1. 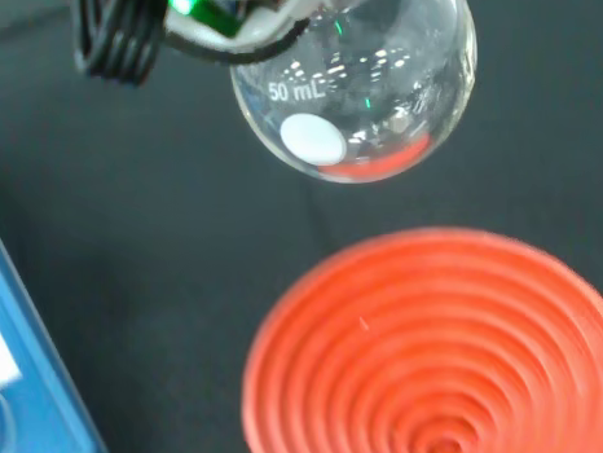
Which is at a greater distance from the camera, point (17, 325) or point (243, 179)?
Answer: point (243, 179)
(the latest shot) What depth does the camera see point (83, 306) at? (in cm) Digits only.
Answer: 31
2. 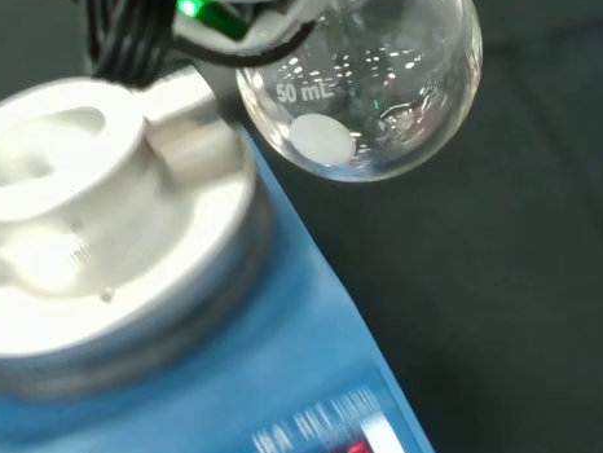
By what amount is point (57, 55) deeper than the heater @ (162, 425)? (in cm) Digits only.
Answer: 35
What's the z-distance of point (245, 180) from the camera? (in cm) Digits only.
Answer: 30
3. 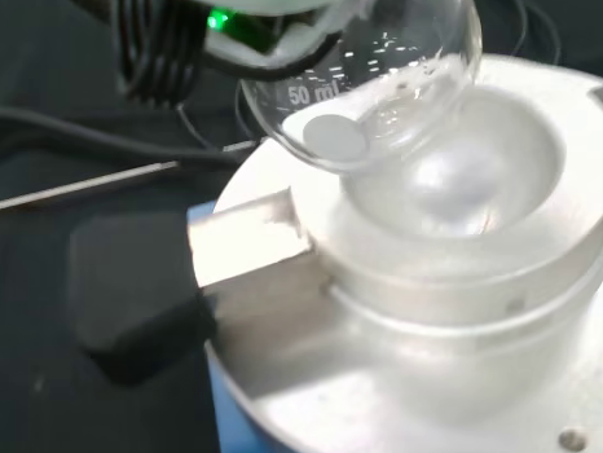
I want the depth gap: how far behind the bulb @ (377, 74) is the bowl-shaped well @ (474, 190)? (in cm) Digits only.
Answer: 4
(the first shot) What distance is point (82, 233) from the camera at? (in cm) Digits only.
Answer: 34
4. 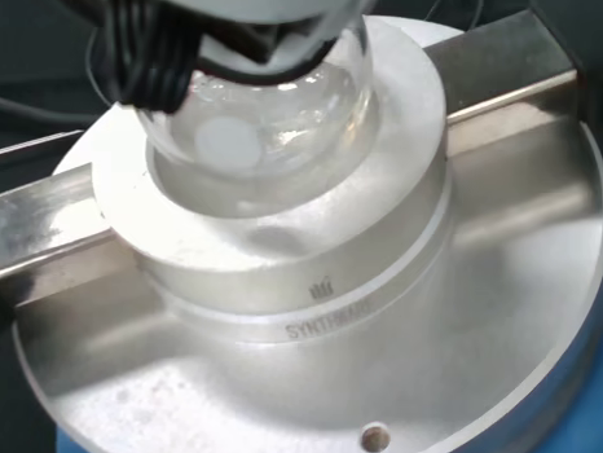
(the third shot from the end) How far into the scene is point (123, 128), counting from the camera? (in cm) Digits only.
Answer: 29
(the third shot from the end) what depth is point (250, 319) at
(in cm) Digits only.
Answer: 29
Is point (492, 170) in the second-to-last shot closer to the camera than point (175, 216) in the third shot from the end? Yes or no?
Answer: yes
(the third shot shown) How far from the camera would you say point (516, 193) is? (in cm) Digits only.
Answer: 19
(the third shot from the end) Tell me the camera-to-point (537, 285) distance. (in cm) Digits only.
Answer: 35
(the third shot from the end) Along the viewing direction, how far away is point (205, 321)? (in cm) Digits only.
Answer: 28
